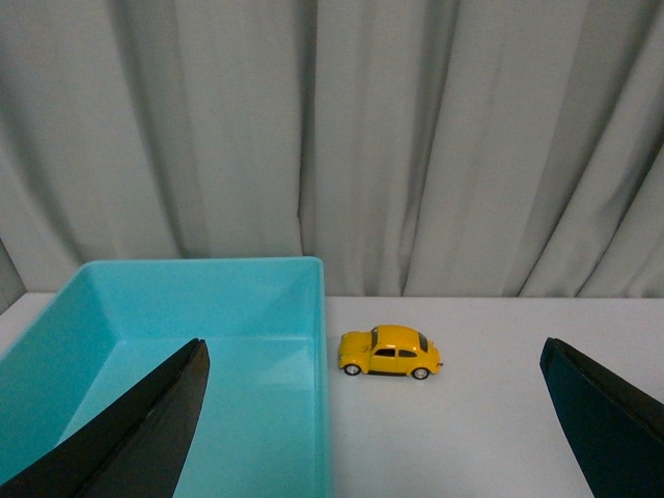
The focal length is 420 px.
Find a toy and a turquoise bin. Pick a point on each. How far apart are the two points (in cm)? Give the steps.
Toy: pixel (392, 350), depth ≈ 41.1 cm
Turquoise bin: pixel (122, 315), depth ≈ 44.9 cm
Offset in the image plane ≈ 28.9 cm
Depth offset = 44.9 − 41.1 = 3.8 cm
Straight-line distance = √(offset in the image plane² + depth offset²) = √(28.9² + 3.8²) = 29.1 cm
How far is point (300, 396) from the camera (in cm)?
40.3
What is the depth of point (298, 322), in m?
0.462
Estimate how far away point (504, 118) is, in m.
0.393
